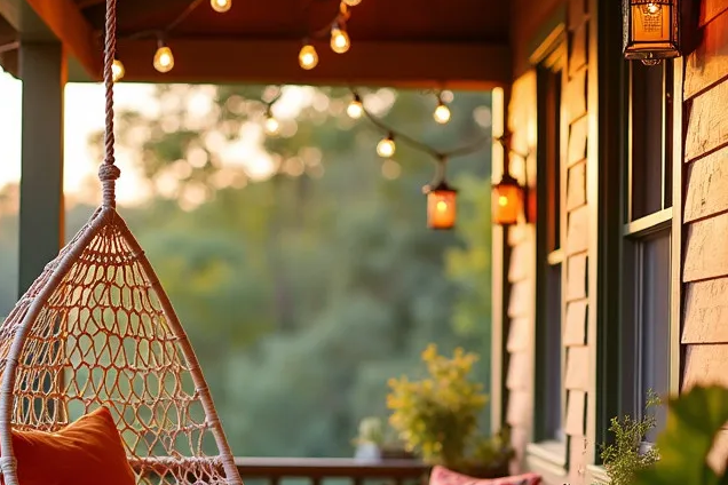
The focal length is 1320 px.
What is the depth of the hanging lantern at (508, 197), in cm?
569.1
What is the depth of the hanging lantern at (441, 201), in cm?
603.9
